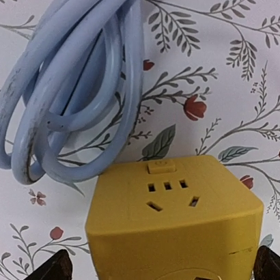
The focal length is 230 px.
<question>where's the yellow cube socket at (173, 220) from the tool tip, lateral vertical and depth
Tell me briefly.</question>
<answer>Looks like 0.3 cm right, 3.8 cm up and 1.2 cm back.</answer>
